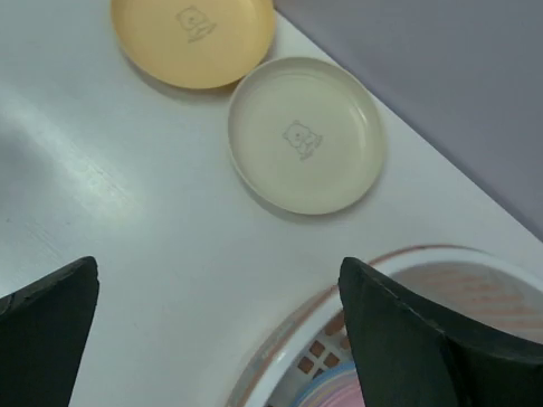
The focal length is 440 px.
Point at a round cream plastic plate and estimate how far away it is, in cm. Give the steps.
Location: (306, 134)
Edges: (286, 58), (325, 212)
Apparent span = sqrt((325 - 286)^2 + (212 - 58)^2) = 159 px
True span ≈ 19.4 cm
Depth = focal length * true span / apparent span = 440 * 19.4 / 159 = 53.7 cm
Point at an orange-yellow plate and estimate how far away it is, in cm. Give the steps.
Location: (192, 7)
Edges: (112, 16), (274, 16)
Apparent span = 274 - 112 = 162 px
True span ≈ 19.4 cm
Depth = focal length * true span / apparent span = 440 * 19.4 / 162 = 52.7 cm
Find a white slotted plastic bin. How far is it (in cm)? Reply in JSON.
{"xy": [483, 286], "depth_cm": 42.0}
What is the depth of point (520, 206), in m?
0.548
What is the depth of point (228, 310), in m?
0.491
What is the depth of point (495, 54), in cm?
41.1
